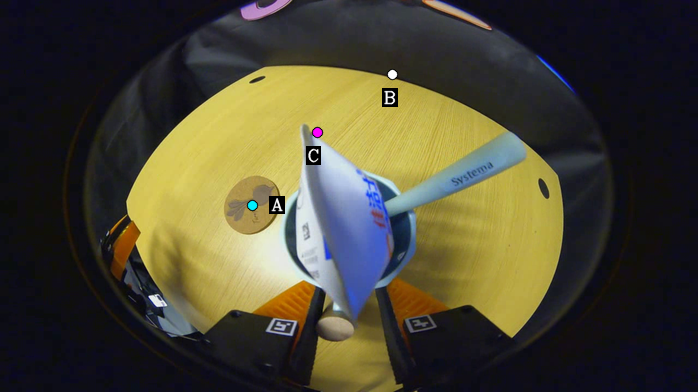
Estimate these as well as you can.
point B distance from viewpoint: 34.6 cm
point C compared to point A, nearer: point A
